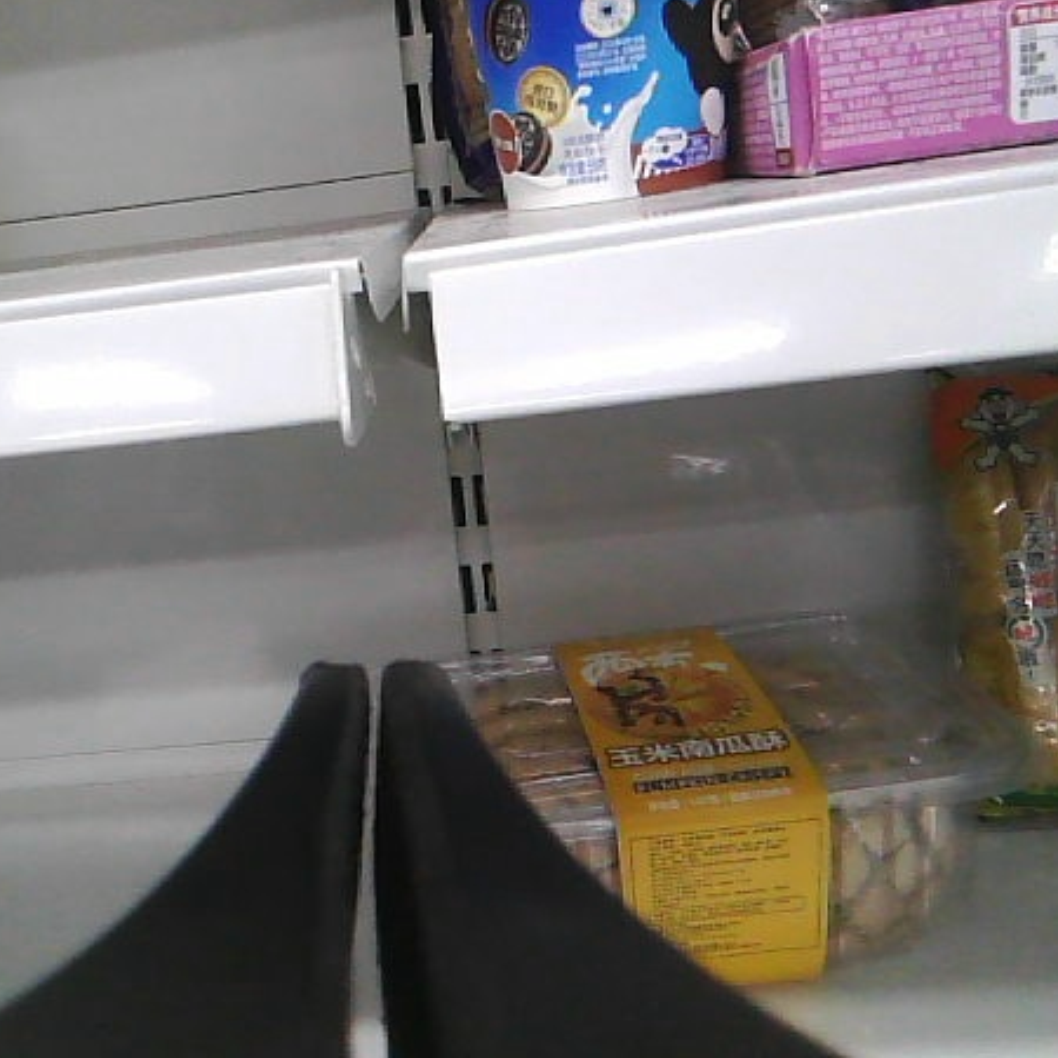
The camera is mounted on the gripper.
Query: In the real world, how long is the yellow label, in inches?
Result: 5.8
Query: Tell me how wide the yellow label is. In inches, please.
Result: 2.9
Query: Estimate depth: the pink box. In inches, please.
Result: 11.0
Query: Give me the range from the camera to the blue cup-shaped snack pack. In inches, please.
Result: 12.5
